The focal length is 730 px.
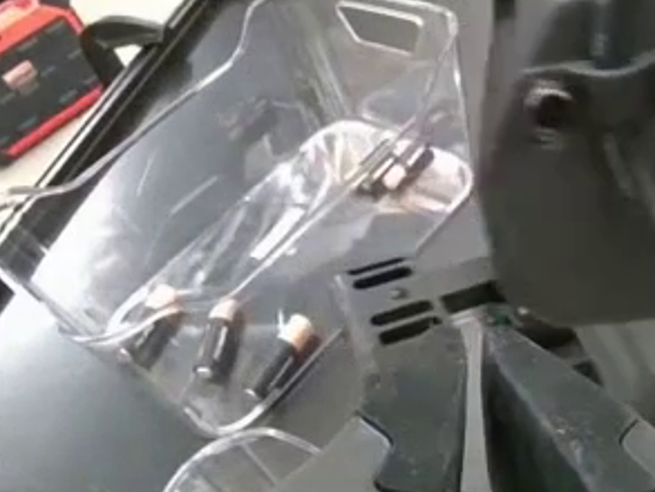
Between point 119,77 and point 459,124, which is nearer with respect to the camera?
point 459,124

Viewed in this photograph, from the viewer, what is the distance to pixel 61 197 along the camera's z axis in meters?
0.430

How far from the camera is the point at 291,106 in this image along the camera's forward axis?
1.671 feet

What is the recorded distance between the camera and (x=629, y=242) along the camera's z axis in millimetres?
145

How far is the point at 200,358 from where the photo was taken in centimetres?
40.7

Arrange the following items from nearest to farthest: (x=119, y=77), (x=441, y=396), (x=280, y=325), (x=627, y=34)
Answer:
1. (x=441, y=396)
2. (x=627, y=34)
3. (x=280, y=325)
4. (x=119, y=77)

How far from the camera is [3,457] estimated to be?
1.392ft

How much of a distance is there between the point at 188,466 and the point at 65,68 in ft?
6.754

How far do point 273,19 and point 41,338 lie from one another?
254mm

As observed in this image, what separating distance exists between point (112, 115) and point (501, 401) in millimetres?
601

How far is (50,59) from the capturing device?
2.165 metres

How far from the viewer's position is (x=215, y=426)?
38.0 centimetres

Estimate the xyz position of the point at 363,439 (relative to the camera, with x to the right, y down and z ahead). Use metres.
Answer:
(0.004, 0.018, 0.069)

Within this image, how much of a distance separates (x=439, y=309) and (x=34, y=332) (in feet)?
1.157

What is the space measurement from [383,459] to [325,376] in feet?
1.035

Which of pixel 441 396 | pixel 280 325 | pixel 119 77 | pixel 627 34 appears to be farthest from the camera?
pixel 119 77

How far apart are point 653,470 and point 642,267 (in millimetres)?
96

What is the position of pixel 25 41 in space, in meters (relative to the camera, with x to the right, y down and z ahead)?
(-0.837, -0.575, 2.114)

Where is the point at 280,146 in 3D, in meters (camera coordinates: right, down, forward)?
(-0.031, -0.070, 0.514)

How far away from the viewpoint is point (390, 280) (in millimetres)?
236

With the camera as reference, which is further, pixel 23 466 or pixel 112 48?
pixel 112 48

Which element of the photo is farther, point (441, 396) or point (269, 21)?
point (269, 21)

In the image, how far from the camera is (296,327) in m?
0.394
